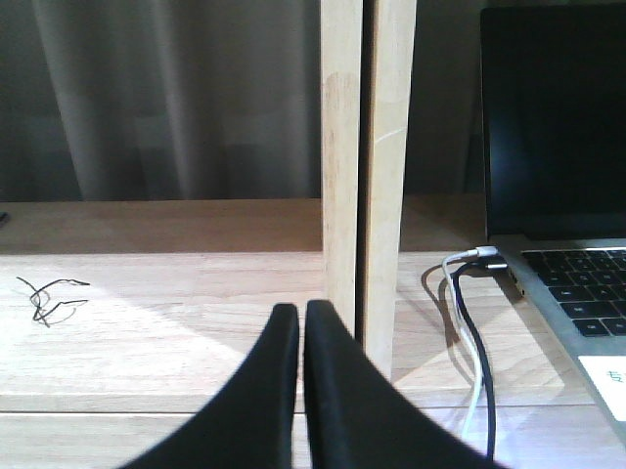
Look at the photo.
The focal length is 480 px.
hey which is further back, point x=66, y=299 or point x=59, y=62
point x=59, y=62
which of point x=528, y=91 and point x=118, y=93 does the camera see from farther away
point x=118, y=93
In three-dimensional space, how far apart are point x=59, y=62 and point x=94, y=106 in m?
0.061
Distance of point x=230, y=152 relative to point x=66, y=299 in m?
0.303
